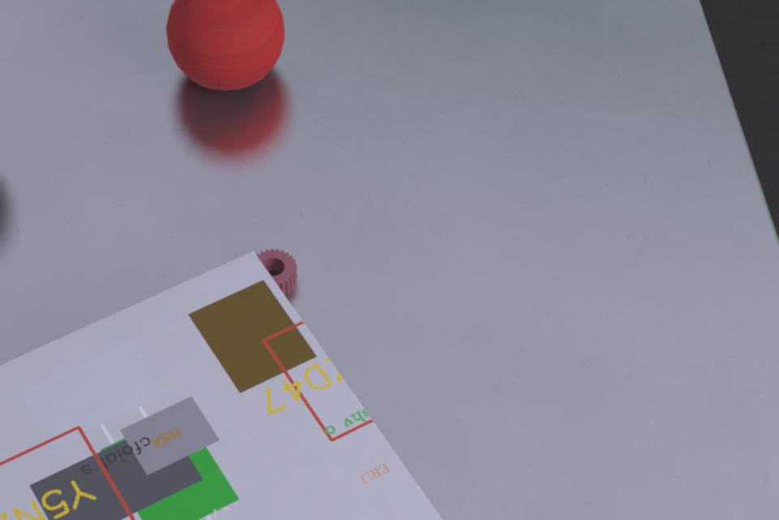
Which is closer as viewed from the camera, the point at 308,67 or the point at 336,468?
the point at 336,468

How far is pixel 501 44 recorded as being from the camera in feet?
3.603

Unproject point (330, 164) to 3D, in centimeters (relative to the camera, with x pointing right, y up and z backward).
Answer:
(-3.2, 5.1, -104.1)

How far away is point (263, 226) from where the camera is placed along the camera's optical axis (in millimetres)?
1014

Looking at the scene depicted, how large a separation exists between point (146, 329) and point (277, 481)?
0.343 feet

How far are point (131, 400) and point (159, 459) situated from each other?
35mm

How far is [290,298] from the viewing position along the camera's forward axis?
0.985 m

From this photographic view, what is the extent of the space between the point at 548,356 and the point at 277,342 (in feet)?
0.486

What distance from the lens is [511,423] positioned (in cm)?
94.0

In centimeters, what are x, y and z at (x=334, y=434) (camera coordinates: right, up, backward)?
(-2.5, -7.8, -86.7)

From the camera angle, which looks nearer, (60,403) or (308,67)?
(60,403)

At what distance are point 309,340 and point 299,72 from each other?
0.233 m

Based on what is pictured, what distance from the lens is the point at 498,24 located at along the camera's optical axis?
1108mm

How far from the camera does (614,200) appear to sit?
1028 millimetres

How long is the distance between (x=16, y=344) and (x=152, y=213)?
0.105m

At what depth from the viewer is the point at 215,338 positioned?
2.948 feet

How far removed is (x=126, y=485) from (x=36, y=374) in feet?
0.245

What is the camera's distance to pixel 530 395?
3.117 ft

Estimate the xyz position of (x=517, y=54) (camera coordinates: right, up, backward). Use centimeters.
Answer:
(7.2, 11.6, -109.3)

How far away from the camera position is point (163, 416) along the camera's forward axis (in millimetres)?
872
